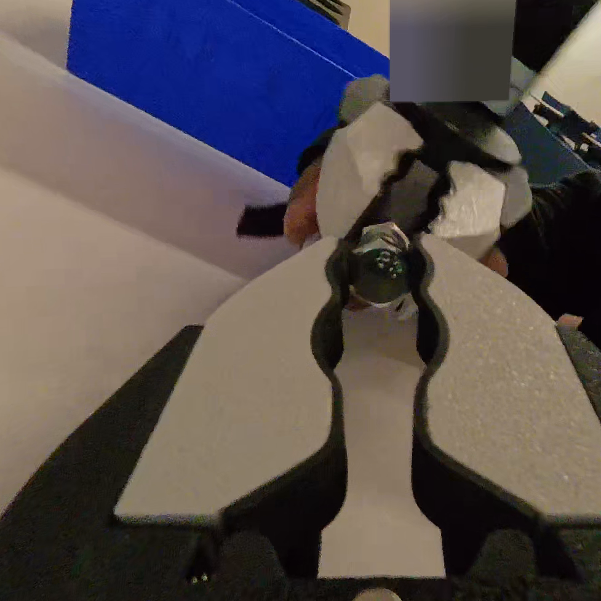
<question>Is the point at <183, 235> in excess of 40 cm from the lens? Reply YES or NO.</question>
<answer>NO</answer>
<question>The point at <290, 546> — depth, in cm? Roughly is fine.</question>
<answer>I'd say 7 cm.</answer>
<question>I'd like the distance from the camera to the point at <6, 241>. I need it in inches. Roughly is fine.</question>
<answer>About 9 in from the camera.</answer>
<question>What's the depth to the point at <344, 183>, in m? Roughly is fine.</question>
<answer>It's roughly 0.16 m from the lens.</answer>
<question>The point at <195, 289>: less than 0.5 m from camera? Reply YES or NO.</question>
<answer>YES</answer>
